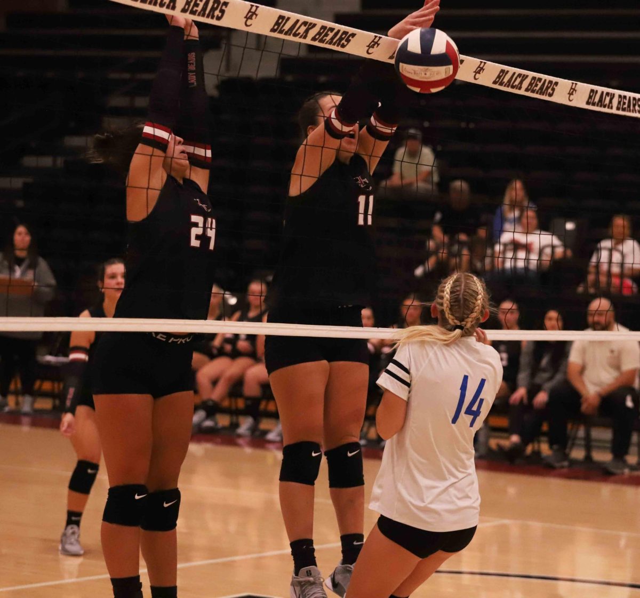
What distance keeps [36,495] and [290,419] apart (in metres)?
4.17

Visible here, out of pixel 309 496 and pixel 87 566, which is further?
pixel 87 566

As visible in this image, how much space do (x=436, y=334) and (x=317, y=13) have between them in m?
12.8

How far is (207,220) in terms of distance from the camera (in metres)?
4.11

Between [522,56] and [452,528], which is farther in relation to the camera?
[522,56]

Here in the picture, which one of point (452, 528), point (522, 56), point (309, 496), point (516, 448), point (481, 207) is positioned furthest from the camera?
point (522, 56)

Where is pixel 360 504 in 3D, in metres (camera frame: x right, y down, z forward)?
(0.17, 0.88, 4.51)

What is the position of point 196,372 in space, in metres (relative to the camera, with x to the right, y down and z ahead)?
(-1.43, 0.85, 12.16)

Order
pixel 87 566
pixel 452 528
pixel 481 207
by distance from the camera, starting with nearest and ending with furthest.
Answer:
pixel 452 528, pixel 87 566, pixel 481 207

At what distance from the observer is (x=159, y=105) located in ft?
12.8

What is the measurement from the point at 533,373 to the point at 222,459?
316 centimetres

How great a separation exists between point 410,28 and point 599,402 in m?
6.14

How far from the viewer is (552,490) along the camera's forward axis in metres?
8.86

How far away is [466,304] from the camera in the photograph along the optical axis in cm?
379

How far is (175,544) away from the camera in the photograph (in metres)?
4.07

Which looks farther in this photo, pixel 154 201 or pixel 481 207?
pixel 481 207

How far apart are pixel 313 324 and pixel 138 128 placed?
3.59ft

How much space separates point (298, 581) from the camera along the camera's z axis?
168 inches

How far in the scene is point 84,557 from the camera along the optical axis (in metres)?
5.95

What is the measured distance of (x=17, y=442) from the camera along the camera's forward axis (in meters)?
10.6

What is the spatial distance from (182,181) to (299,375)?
3.05 ft

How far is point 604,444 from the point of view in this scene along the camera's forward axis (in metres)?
11.2

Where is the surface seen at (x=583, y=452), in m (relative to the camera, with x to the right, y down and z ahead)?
(2.78, 1.62, 11.07)
